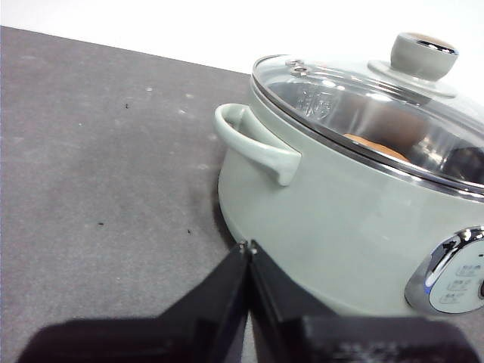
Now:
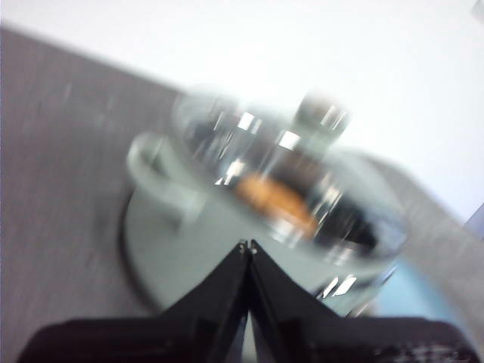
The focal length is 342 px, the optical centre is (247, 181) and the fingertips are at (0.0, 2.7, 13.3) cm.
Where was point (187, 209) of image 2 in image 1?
[283, 166]
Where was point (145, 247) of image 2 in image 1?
[242, 211]
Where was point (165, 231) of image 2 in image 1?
[264, 189]
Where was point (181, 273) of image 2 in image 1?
[284, 234]
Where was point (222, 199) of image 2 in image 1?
[322, 152]
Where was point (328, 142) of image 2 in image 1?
[433, 85]
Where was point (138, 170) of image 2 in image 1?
[225, 132]
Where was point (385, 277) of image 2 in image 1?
out of view
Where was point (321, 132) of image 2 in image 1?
[422, 76]
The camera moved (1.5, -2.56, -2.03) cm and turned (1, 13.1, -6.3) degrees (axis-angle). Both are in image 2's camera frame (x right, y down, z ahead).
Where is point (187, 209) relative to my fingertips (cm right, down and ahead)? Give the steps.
Same point in image 1: (283, 166)
Lens distortion: small
Corrected for the turn = (283, 166) rotated by (-1, -13.1, 6.3) degrees = (206, 172)
Shift in y = 172 − 209 = -37 px
Pixels from centre = 172 − 181 = -9 px
Depth = (focal length × move down − pixels from centre × move ahead) ÷ shift = (342 × (-2.56) − (-9) × (-2.03)) ÷ (-37) = (-875.52 − 18.27) ÷ (-37) = -893.79 ÷ (-37) = 24.2 cm
Right of the camera = (x − centre x) × depth ÷ focal length = (187 − 247) × 24.2 ÷ 342 = -4.2 cm
Down from the camera = (y − centre y) × depth ÷ focal length = (209 − 181) × 24.2 ÷ 342 = 2.0 cm
From the fingertips = (right, down, depth) − fingertips = (-4.2, 2.0, 24.2) − (0.0, 2.7, 13.3) = (-4.2, -0.7, 10.9) cm
Would closing now pinch that exact spot? no
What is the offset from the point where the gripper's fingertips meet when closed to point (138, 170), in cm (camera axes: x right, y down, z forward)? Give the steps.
Same point in image 1: (225, 132)
Lens distortion: small
Corrected for the turn = (225, 132) rotated by (-1, -13.1, 6.3) degrees = (150, 130)
Shift in y = 130 − 170 = -40 px
Pixels from centre = 130 − 181 = -51 px
Depth = (focal length × move down − pixels from centre × move ahead) ÷ shift = (342 × (-2.56) − (-51) × (-2.03)) ÷ (-40) = (-875.52 − 103.53) ÷ (-40) = -979.05 ÷ (-40) = 24.5 cm
Right of the camera = (x − centre x) × depth ÷ focal length = (138 − 247) × 24.5 ÷ 342 = -7.8 cm
Down from the camera = (y − centre y) × depth ÷ focal length = (170 − 181) × 24.5 ÷ 342 = -0.8 cm
From the fingertips = (right, down, depth) − fingertips = (-7.8, -0.8, 24.5) − (0.0, 2.7, 13.3) = (-7.8, -3.5, 11.2) cm
Would closing now pinch that exact spot? no
